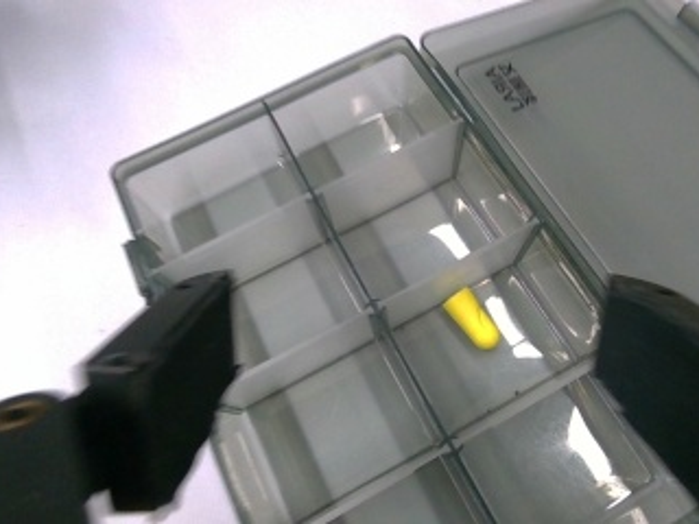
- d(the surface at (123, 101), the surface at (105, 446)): 9.2 in
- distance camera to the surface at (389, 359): 7.4 in
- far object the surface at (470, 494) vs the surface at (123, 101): The surface at (123, 101)
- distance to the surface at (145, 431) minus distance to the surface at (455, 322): -5.0 in
